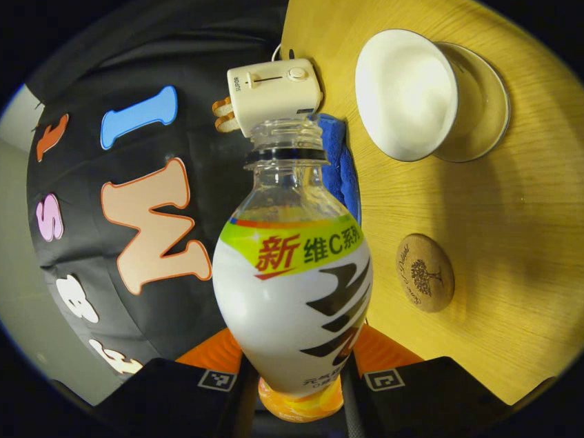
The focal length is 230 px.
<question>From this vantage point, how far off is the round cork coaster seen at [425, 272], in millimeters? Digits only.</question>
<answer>211</answer>
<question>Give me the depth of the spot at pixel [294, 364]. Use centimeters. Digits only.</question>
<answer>7.1</answer>
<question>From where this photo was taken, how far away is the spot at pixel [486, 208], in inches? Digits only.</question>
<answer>4.6</answer>
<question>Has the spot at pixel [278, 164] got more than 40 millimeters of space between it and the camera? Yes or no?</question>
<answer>yes</answer>
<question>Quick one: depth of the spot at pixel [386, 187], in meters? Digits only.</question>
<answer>0.268</answer>
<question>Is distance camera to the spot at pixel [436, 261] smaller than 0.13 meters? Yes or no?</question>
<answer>no</answer>
